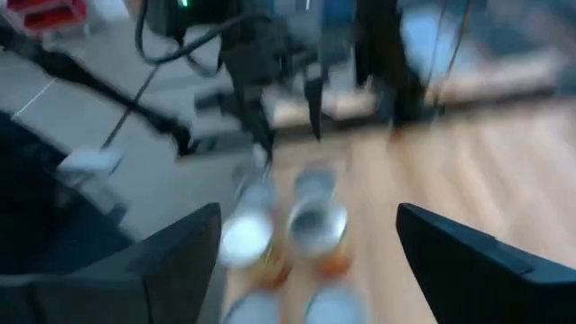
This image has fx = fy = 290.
Prompt: How far is the spot at x=389, y=51 from where the picture was taken (m)?
Response: 0.587 m

Prompt: Compared to the spot at x=465, y=271, how much farther from the lens is the spot at x=181, y=180 (m)?
Response: 1.812 m

Prompt: For my depth test, please say which of the spot at x=417, y=228 and the spot at x=37, y=95 is the farther object.
Response: The spot at x=37, y=95

Prompt: need distance the spot at x=465, y=271 to the spot at x=37, y=95
Answer in m.
Response: 3.964 m

